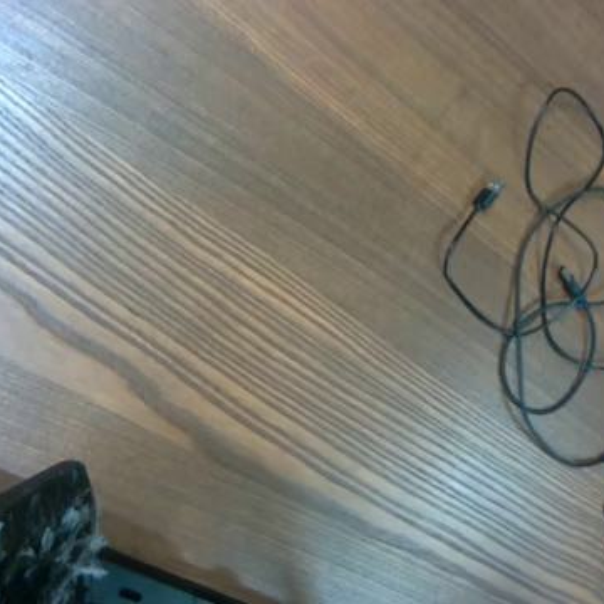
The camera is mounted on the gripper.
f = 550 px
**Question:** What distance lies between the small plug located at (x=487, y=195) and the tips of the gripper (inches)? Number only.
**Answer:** 16.5

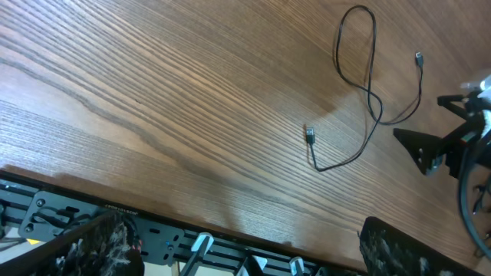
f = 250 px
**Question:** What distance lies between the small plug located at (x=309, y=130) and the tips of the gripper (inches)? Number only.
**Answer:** 14.1

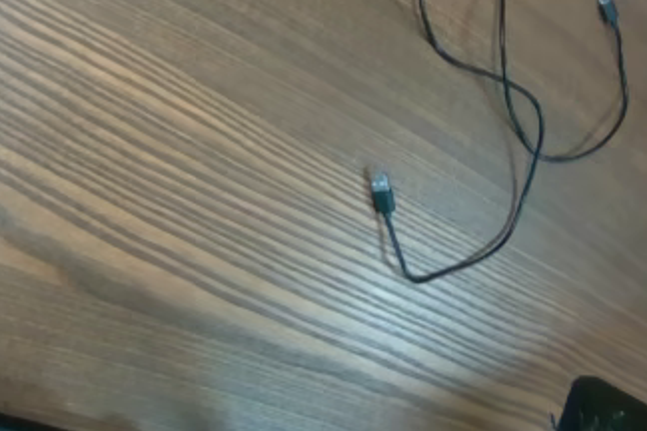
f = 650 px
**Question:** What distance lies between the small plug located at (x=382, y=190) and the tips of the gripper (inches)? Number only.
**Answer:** 15.0

